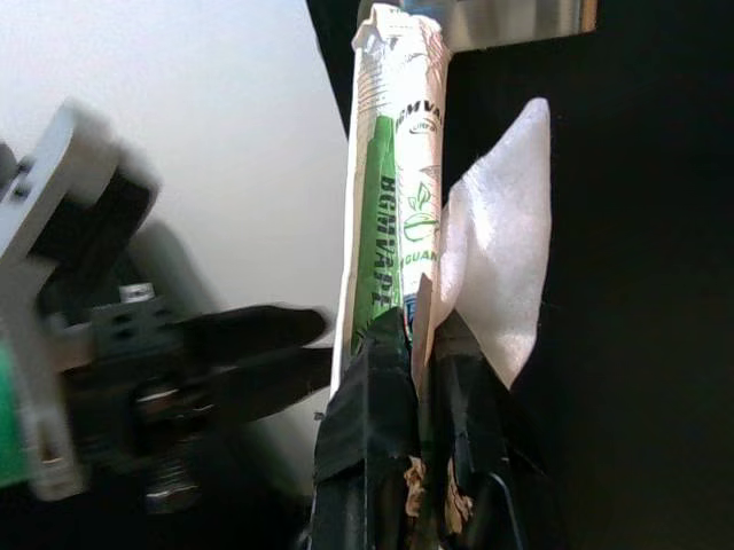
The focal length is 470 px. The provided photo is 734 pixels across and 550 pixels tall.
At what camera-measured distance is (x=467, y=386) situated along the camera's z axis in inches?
2.89

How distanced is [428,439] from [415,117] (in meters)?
0.086

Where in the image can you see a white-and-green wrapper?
(390, 194)

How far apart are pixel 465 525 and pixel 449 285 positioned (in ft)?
0.155

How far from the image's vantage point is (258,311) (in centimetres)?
20.7

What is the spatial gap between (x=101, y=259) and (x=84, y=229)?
0.034 ft

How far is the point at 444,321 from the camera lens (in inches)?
3.57

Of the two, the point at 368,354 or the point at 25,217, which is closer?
the point at 368,354

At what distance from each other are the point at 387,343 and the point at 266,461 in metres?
0.913

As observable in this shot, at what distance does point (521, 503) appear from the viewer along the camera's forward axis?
0.202 ft

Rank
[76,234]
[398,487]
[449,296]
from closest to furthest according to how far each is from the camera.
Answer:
[398,487] < [449,296] < [76,234]

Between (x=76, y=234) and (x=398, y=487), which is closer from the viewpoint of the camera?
(x=398, y=487)

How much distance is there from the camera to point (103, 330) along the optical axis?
155 millimetres

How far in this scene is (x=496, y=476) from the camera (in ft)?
0.202

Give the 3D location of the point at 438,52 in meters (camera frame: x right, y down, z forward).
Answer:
(0.022, -0.067, 0.142)

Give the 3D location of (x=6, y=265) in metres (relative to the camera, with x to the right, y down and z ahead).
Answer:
(-0.095, -0.001, 0.122)

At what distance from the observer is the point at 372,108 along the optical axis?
0.143 metres

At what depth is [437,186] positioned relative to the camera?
0.116m
